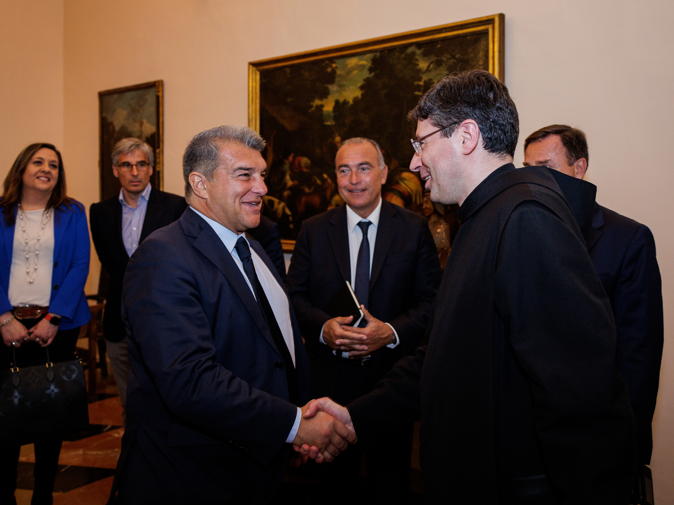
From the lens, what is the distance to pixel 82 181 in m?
6.49

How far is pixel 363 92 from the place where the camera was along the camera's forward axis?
4.20 meters

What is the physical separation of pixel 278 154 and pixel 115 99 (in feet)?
8.73

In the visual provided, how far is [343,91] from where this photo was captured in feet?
14.2

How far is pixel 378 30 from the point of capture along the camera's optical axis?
4173 mm

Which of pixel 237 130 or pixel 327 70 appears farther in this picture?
pixel 327 70

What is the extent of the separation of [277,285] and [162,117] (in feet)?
13.6

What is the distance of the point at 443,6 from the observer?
12.6ft

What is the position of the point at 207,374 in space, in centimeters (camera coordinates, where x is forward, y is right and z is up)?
(162, -42, -40)

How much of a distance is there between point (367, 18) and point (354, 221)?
7.02 ft

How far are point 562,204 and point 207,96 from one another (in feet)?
15.4

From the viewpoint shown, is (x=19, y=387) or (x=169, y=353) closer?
(x=169, y=353)

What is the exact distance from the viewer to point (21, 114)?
6.31m

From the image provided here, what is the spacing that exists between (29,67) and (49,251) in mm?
4427

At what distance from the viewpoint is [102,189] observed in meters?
6.16

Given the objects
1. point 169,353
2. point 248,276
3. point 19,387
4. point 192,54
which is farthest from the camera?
point 192,54

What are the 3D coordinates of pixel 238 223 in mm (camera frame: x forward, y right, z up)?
(2040, -407, 118)

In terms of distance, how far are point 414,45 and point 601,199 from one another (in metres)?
1.82

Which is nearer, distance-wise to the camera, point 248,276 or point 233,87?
point 248,276

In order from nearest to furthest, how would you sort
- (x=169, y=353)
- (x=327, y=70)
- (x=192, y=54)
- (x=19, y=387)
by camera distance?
(x=169, y=353) < (x=19, y=387) < (x=327, y=70) < (x=192, y=54)

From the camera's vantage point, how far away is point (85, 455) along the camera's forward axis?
3.92m

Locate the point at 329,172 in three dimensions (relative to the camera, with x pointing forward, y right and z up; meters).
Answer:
(4.46, -0.07, 0.72)

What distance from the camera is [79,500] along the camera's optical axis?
3237 millimetres
